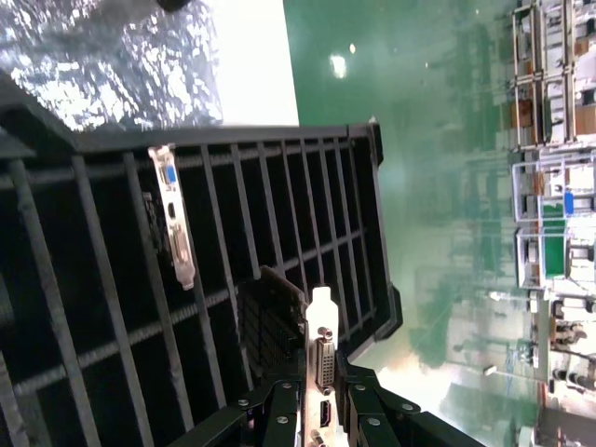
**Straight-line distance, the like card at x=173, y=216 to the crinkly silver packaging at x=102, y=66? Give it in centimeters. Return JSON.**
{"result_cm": 19}

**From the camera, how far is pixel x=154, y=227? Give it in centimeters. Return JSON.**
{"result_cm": 32}

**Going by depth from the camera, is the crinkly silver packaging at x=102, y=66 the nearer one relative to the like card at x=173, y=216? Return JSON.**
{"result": false}

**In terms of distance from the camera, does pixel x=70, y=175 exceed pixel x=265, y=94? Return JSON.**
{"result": false}

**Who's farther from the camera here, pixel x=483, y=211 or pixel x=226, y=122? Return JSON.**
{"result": "pixel x=483, y=211"}

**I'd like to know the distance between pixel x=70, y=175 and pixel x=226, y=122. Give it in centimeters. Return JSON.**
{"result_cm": 27}

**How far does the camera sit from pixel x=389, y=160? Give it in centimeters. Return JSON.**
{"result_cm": 254}

